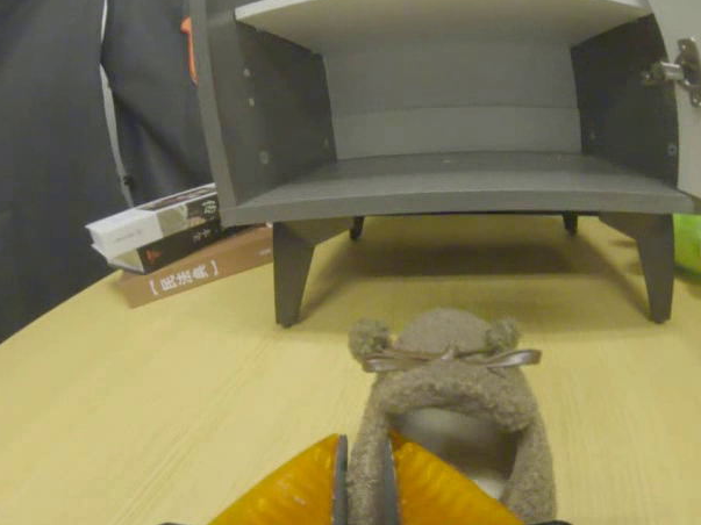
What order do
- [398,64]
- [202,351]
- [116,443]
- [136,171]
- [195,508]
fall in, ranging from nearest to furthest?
[195,508], [116,443], [202,351], [398,64], [136,171]

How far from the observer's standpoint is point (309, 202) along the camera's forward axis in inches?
9.42

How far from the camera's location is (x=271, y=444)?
0.656ft

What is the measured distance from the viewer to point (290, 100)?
34.6cm

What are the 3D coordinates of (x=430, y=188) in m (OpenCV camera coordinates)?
(0.049, -0.053, 0.228)

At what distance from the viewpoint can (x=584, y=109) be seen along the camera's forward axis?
371 millimetres

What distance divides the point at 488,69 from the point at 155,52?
0.780 meters

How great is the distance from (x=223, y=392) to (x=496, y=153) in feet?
1.303

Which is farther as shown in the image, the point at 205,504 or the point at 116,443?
the point at 116,443

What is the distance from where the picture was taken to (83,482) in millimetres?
163

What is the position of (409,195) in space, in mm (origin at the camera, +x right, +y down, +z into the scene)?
(35, -46, 222)

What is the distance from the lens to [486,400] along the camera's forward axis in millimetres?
130

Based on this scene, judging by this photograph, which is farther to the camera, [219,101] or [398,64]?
[398,64]

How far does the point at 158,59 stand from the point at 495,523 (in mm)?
1037

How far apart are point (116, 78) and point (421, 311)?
992mm

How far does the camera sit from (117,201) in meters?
0.854

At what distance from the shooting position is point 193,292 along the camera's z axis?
437mm

